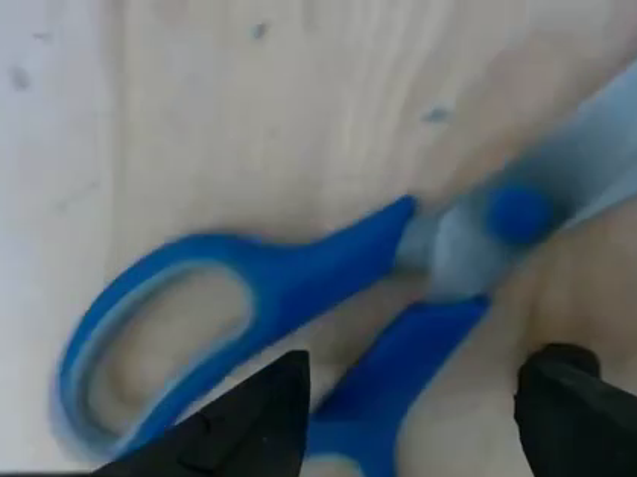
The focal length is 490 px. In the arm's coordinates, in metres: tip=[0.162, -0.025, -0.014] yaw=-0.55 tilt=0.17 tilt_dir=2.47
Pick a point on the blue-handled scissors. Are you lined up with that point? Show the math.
Blue-handled scissors: at (327, 301)
Spot straight below the gripper: (408, 364)
Error right in the image ≈ -0.017 m
Error up in the image ≈ 0.016 m
Image right, in the arm's axes = (cos(yaw), sin(yaw)) = (cos(-0.55), sin(-0.55)) = (0.853, -0.523)
Image up, in the arm's axes = (-sin(yaw), cos(yaw)) = (0.523, 0.853)
Move = error right · image right + error up · image up = -0.017 · (0.853, -0.523) + 0.016 · (0.523, 0.853) = (-0.006, 0.023) m
New position = tip + move = (0.162, -0.025) + (-0.006, 0.023) = (0.156, -0.002) m
Distance to move = √((-0.006)² + 0.023²) = 0.024 m
Lined up (within 0.02 m)? 0.024 ≥ 0.02, so no
